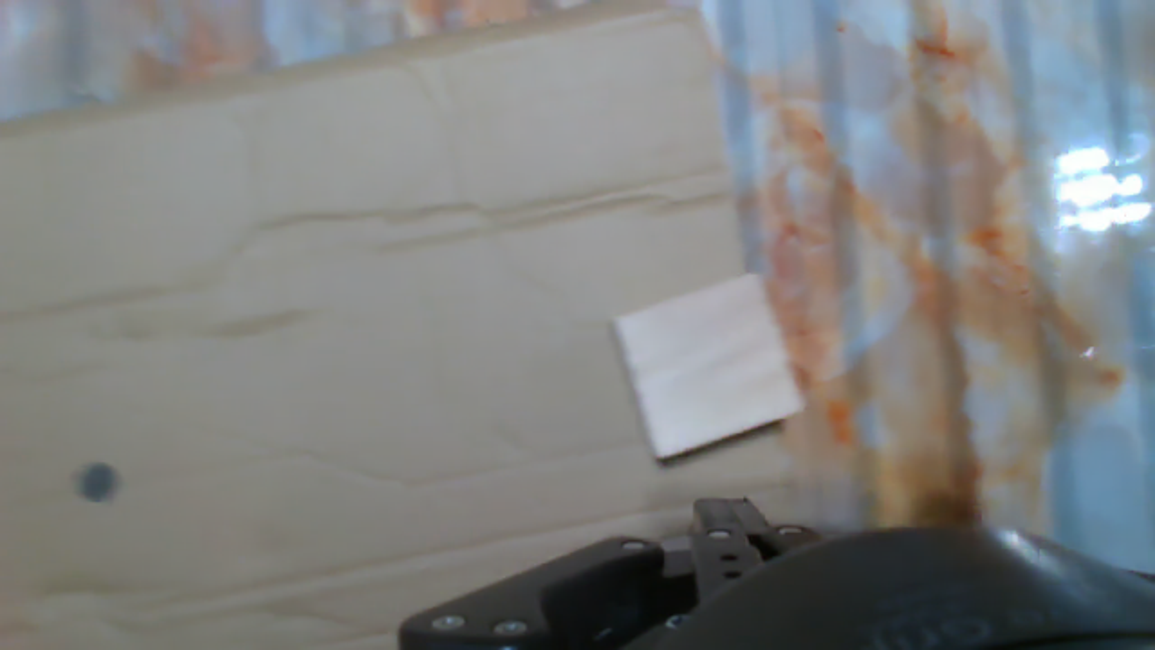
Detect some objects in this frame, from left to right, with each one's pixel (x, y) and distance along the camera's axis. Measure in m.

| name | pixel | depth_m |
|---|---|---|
| brown cardboard sheet | [325, 354] | 0.380 |
| white square tile | [710, 365] | 0.321 |

